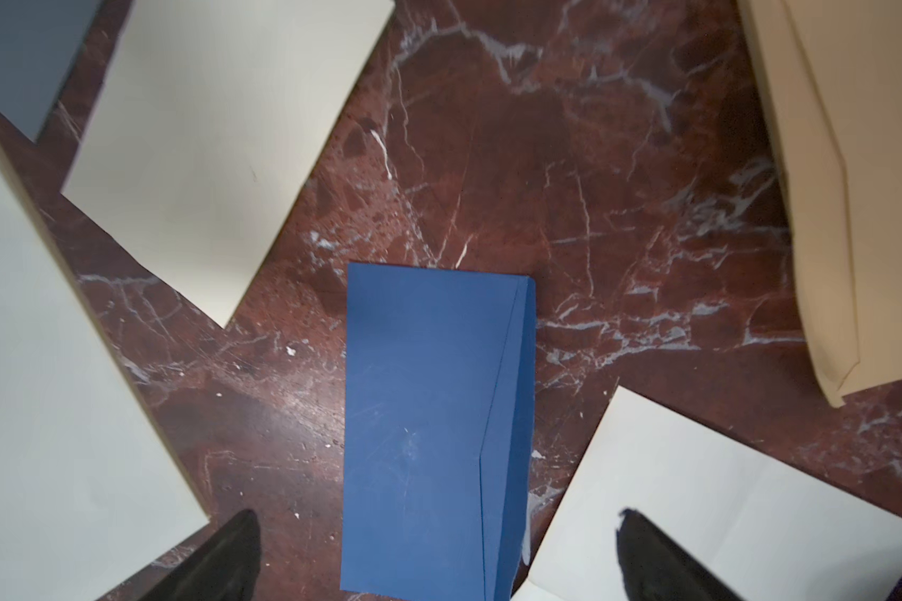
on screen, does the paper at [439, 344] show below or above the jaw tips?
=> Above.
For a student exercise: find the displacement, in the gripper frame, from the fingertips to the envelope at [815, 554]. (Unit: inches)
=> 8.6 in right, 4.7 in down, 2.7 in forward.
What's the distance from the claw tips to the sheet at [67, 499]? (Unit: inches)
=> 5.2 in.
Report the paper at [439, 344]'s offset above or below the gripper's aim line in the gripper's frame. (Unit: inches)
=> 1.0 in down.
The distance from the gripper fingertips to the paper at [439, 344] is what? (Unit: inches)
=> 5.3 in.
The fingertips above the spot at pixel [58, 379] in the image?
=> No.
